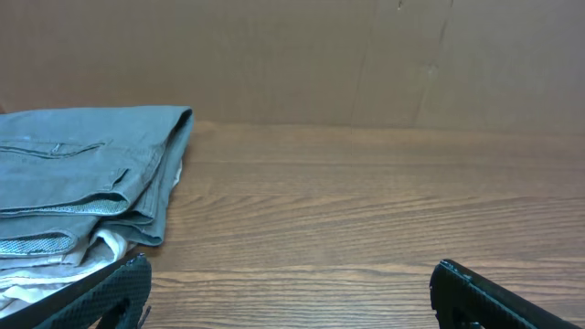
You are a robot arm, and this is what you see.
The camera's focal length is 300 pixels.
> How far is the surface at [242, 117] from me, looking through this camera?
About 60.1 cm
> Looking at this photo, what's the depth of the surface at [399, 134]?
About 62.0 cm
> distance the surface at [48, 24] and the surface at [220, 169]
About 36.8 cm
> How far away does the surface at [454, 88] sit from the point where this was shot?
About 61.6 cm
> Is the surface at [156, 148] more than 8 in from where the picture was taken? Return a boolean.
True
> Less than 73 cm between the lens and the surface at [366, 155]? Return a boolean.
True
